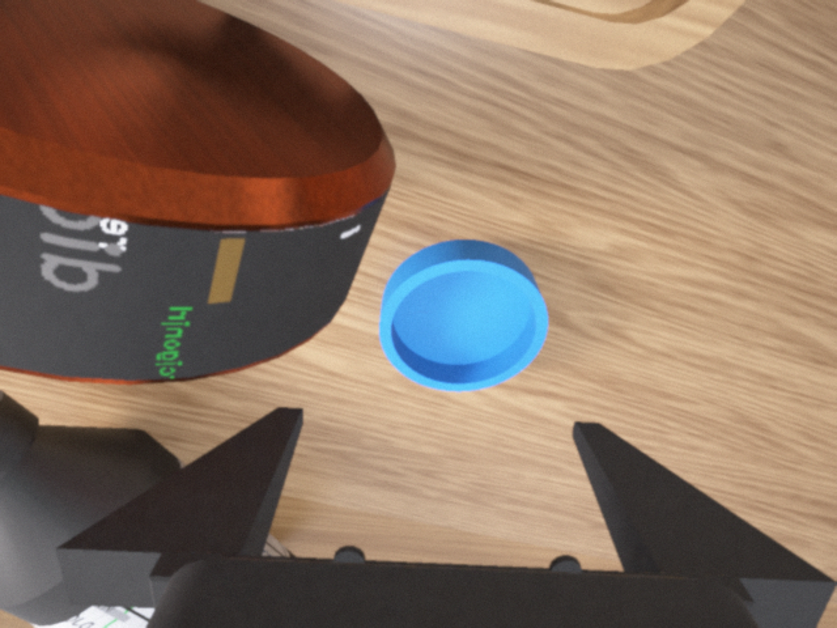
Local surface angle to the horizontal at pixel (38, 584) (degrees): 37
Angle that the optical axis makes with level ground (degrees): 53
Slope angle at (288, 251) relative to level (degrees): 45
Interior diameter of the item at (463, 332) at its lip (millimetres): 43
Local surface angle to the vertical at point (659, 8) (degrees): 0
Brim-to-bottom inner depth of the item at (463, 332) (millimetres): 9
